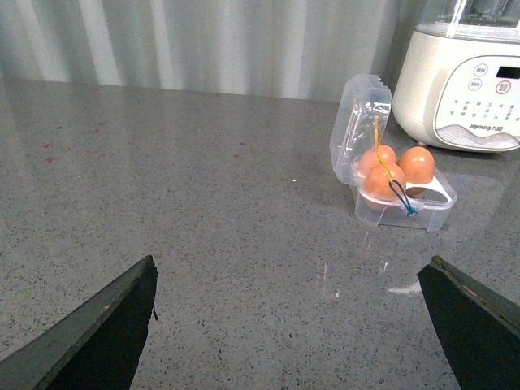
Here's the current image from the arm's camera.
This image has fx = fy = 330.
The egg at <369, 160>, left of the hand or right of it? Right
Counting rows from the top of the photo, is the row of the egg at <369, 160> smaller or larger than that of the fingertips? Smaller
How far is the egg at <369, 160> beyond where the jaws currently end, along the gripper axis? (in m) 0.241 m
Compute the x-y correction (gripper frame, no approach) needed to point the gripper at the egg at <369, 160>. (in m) 0.108 m right, then 0.066 m down
